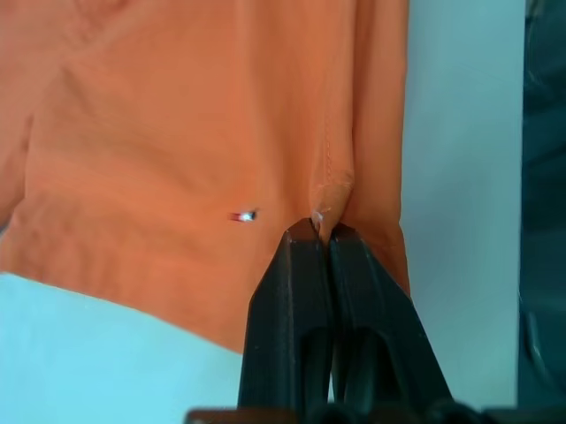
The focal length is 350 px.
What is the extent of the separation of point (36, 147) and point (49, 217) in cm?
3.8

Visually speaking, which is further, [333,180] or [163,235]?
[163,235]

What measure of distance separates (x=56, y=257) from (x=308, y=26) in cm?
16.1

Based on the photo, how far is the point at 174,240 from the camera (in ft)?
0.50

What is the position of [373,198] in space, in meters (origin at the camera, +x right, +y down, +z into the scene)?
(0.025, -0.004, 0.096)

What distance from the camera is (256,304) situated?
0.07 meters

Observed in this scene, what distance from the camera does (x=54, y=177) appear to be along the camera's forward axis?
0.18 m

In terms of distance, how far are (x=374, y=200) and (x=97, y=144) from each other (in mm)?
141

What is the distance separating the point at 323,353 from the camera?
6.2 centimetres

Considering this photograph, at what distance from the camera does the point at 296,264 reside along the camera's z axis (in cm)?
7.2

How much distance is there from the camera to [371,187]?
97 millimetres

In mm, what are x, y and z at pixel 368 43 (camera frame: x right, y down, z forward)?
(26, -51, 105)

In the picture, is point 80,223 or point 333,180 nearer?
point 333,180

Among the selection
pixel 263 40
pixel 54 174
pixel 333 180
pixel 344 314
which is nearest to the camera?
pixel 344 314

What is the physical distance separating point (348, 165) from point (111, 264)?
0.419ft

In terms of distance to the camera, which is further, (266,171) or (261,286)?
(266,171)

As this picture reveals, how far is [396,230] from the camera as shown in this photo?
0.320 ft

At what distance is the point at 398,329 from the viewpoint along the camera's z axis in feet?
0.20

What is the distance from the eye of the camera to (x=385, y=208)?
0.10 metres

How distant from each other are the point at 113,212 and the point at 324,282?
0.13 meters

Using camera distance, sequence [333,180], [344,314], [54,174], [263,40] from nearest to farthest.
[344,314] < [333,180] < [263,40] < [54,174]

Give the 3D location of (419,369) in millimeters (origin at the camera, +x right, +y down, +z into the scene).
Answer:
(23, 26, 57)
